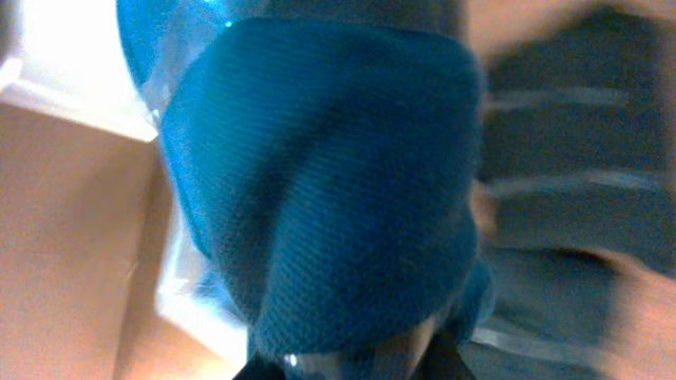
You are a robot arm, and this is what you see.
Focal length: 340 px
Operator: Depth of pixel <625, 166> from the viewer?
a) 2.5 inches
b) 4.8 inches
c) 9.3 inches
Robot: c
Operator: How far do you reckon pixel <564, 129> is from pixel <154, 200>?
a) 40.4 inches
b) 23.6 inches
c) 13.8 inches
Robot: a
Operator: What depth would a depth sensor at the camera report for pixel <494, 248>?
a) 8.4 inches
b) 11.8 inches
Robot: b
Operator: In this picture, how far from the camera is pixel <154, 200>?
a) 39.5 inches
b) 25.8 inches
c) 60.4 inches
d) 16.9 inches
Robot: a
Operator: What distance separates pixel <631, 26> from pixel <639, 61>?
a) 1.0 inches
b) 0.2 inches
c) 0.5 inches
d) 2.2 inches
Robot: a
